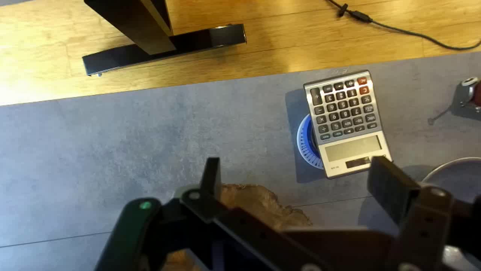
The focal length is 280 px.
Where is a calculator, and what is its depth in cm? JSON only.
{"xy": [341, 97], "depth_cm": 40.6}
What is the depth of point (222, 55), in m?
1.212
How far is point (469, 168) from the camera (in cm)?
43.8
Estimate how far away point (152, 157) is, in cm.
45.1
